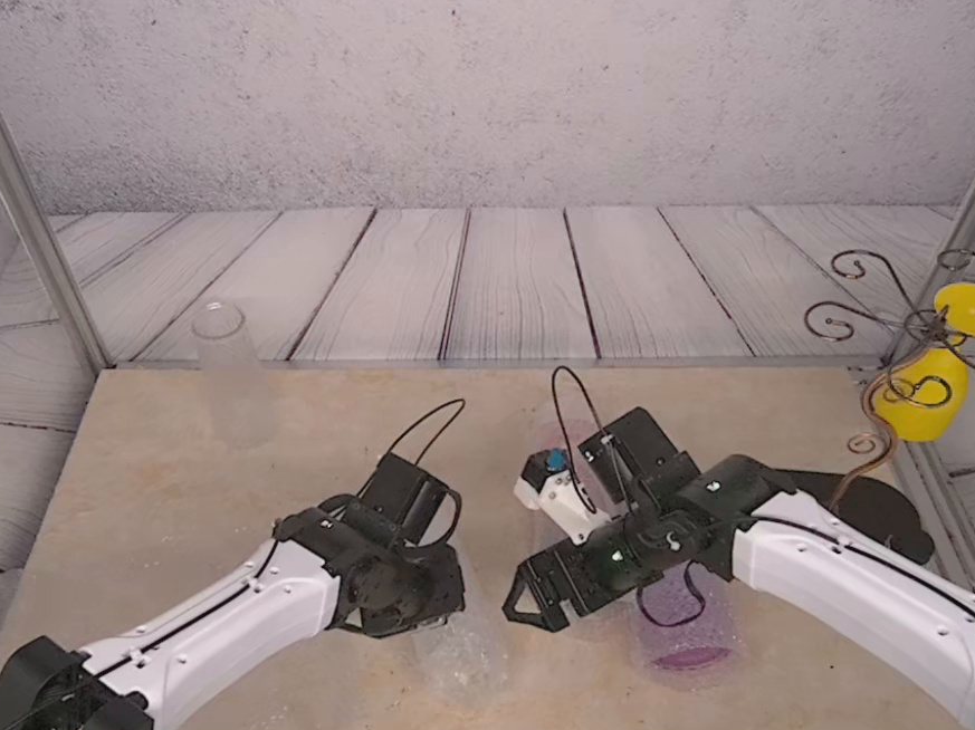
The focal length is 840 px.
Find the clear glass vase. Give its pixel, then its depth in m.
(228, 358), 1.024 m
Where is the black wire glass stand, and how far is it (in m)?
(926, 349), 0.833 m
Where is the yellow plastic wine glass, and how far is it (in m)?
(919, 402), 0.747 m
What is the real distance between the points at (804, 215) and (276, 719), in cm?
88.8
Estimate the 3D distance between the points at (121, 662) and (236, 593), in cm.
8.9
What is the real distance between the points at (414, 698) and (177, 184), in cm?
68.5
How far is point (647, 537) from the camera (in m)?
0.676
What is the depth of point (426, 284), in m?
1.167
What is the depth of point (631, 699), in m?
0.910
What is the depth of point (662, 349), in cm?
126.4
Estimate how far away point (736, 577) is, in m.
0.595
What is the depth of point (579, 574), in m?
0.723
